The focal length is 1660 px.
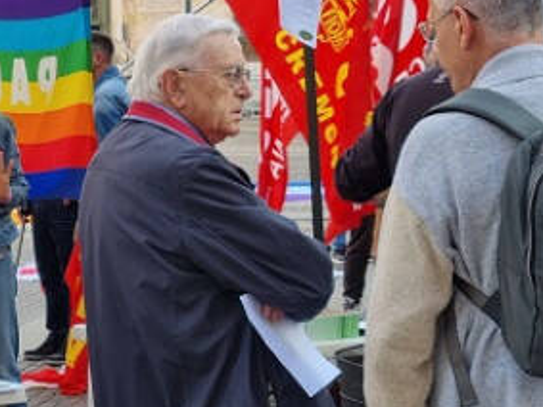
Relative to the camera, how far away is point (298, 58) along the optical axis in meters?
7.66

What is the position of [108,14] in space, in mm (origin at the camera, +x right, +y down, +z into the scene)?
(-3815, -4425, 38705)

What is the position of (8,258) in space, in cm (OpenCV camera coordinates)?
(-108, 23, 683)

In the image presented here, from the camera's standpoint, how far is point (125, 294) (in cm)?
377

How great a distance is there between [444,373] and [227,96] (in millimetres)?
1100

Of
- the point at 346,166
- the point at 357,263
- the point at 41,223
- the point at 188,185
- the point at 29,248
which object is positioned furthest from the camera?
the point at 29,248

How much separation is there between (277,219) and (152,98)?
0.47 m

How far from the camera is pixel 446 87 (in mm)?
6603

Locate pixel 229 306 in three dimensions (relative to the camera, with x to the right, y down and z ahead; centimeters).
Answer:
(-9, 23, 372)

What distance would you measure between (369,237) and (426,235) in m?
9.39

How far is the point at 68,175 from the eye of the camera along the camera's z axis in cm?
790

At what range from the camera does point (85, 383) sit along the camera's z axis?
894 centimetres

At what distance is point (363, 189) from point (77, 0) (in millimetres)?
2540

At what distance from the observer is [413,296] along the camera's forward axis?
9.85ft

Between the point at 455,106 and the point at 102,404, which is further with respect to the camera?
the point at 102,404

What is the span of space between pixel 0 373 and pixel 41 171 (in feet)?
4.96

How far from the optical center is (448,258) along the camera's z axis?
300cm

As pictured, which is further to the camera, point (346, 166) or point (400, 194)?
point (346, 166)

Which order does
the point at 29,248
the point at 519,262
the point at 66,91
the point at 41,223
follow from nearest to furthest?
the point at 519,262 → the point at 66,91 → the point at 41,223 → the point at 29,248

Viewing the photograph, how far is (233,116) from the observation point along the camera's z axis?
3954mm

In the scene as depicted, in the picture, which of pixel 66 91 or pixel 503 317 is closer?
pixel 503 317

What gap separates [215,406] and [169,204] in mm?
458

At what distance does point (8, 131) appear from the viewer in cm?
686
